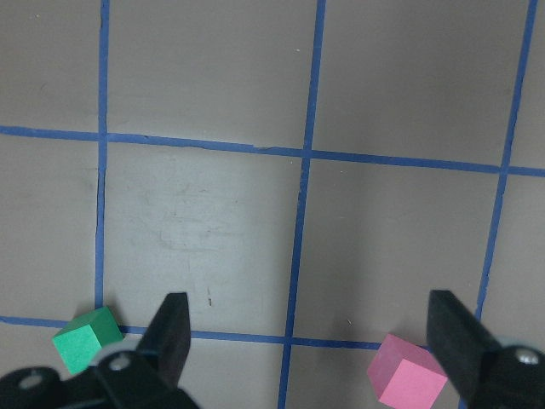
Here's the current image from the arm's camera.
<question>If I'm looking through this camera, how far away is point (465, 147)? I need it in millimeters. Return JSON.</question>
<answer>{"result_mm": 473}</answer>
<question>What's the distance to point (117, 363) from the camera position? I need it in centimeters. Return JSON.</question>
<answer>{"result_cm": 9.7}</answer>
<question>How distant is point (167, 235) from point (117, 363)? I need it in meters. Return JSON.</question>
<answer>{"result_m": 0.397}</answer>
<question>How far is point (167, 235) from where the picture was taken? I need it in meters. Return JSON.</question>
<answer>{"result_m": 0.482}</answer>
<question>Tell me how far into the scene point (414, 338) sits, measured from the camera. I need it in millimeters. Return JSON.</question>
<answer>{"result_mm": 511}</answer>
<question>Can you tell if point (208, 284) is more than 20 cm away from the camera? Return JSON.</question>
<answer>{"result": true}</answer>
